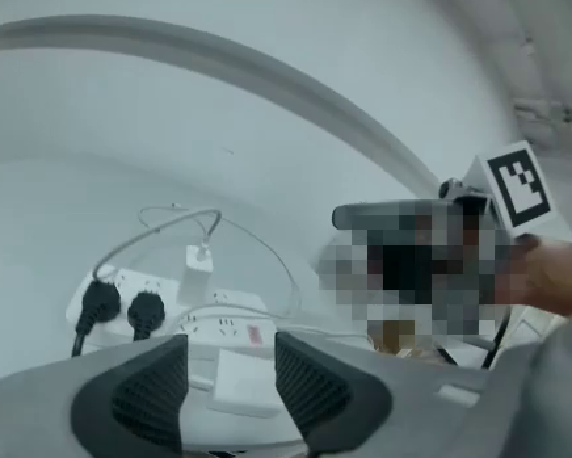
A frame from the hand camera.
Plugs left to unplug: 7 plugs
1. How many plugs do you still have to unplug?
I still have 7 plugs to unplug.
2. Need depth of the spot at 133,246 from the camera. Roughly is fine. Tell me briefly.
269 millimetres, roughly.
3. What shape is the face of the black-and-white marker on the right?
The marker's face is roughly square.
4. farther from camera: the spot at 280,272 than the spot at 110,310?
yes
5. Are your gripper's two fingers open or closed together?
Open, with a gap between.
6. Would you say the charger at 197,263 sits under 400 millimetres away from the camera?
yes
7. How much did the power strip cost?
Can't tell from the photo.
